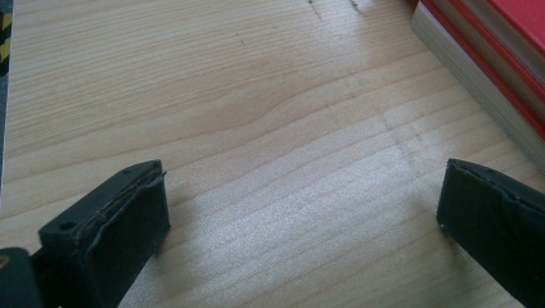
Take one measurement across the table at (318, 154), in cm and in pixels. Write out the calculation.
True span ≈ 20.3 cm
Opposite edges: (7, 154), (523, 154)
Span in pixels = 523 - 7 = 516 px
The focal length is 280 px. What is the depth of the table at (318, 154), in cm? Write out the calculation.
Depth = focal length · true span / span in pixels = 280 · 20.3 / 516 = 11.0 cm
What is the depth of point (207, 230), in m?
0.096
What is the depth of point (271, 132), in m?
0.113
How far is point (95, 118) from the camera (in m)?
0.117
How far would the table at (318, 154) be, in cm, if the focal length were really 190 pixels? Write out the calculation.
Depth = focal length · true span / span in pixels = 190 · 20.3 / 516 = 7.5 cm
